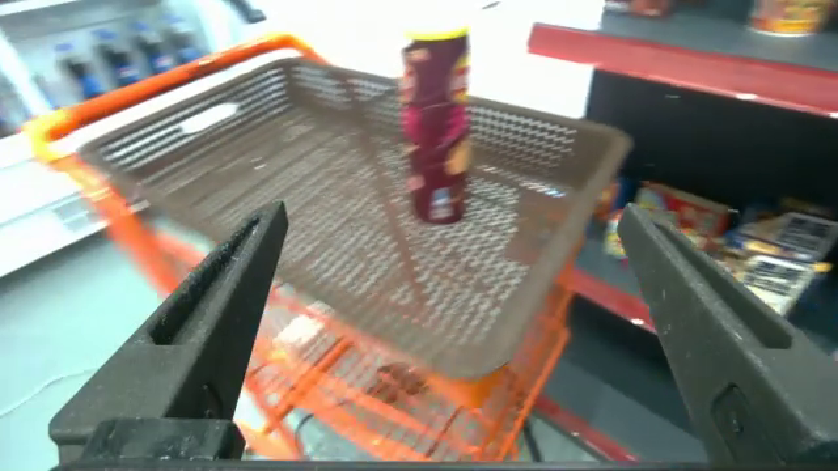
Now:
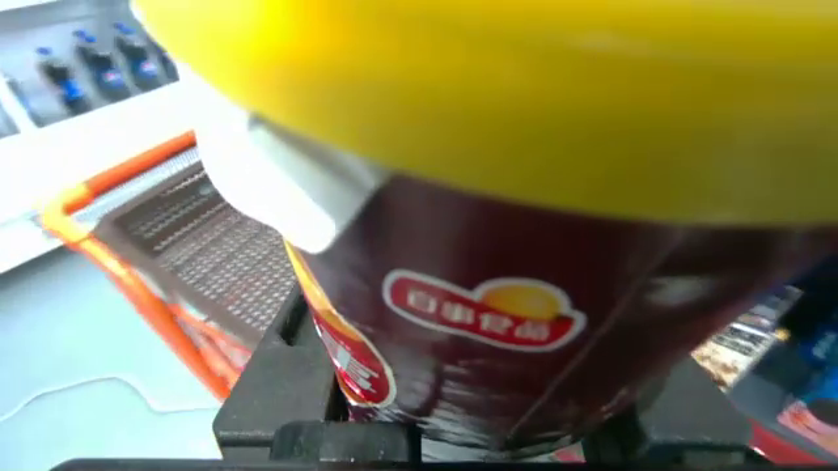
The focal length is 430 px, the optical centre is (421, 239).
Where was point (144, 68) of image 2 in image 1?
[159, 64]
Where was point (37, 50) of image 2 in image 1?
[55, 48]
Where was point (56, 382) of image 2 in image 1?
[72, 368]
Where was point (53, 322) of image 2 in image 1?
[71, 312]
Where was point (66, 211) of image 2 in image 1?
[48, 135]
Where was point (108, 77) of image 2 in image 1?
[125, 73]
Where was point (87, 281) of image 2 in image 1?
[104, 273]
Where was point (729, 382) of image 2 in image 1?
hidden
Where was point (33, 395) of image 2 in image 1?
[49, 381]
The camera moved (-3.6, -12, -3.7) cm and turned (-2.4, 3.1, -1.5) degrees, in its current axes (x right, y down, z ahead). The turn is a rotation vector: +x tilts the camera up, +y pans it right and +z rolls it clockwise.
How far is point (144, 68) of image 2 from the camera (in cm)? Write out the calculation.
In image 1: (159, 64)
Lens distortion: small
Without the rotation = (159, 64) rotated by (2.4, -3.1, 1.5) degrees = (126, 28)
Parallax in y = 28 - 68 = -40 px
Pixels from centre = 28 - 239 = -211 px
Depth = (focal length * move down - pixels from centre * move ahead) / parallax = (430 * (-12) - (-211) * (-3.7)) / (-40) = (-5160 - 780.7) / (-40) = -5940.7 / (-40) = 148.5 cm
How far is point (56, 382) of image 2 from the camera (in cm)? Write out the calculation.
In image 1: (72, 368)
Lens distortion: too large to triangulate
Depth by eye: about 125.4 cm
